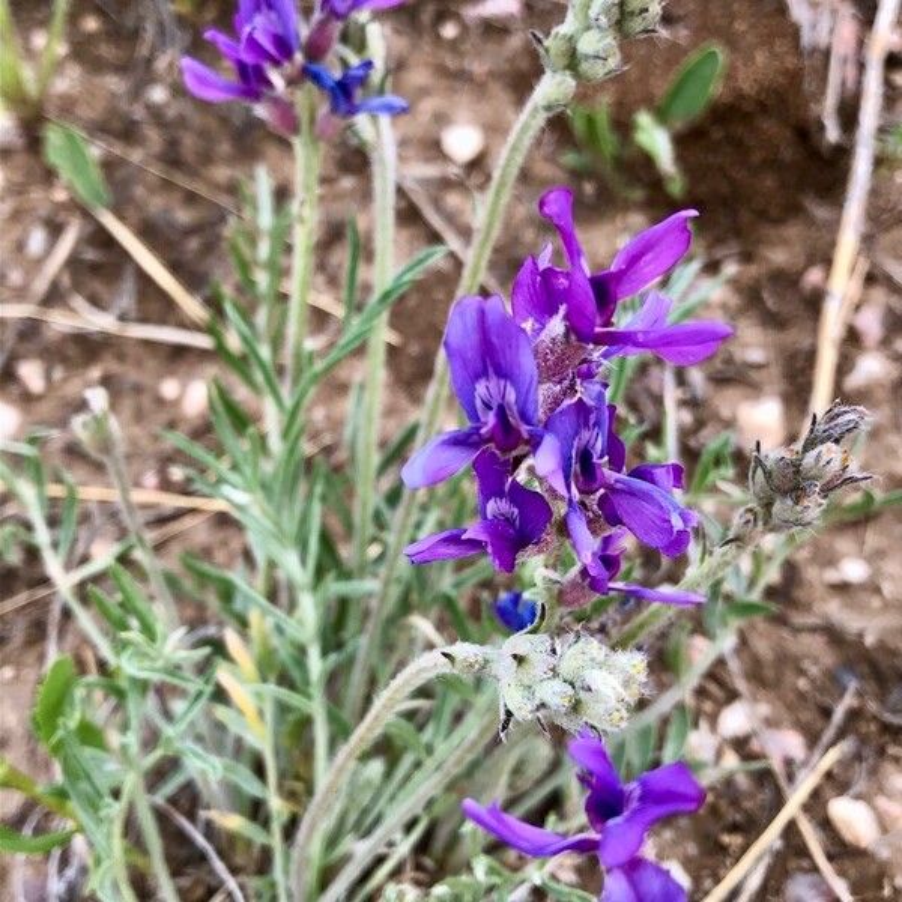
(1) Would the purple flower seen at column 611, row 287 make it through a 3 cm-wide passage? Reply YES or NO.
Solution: YES
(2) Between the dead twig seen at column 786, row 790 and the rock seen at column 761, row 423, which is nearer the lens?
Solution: dead twig
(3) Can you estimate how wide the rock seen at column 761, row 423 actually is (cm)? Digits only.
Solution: 1.0
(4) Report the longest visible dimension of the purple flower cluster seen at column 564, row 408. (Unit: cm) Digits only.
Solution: 4.6
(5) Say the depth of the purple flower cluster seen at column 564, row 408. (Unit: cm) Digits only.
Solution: 22.6
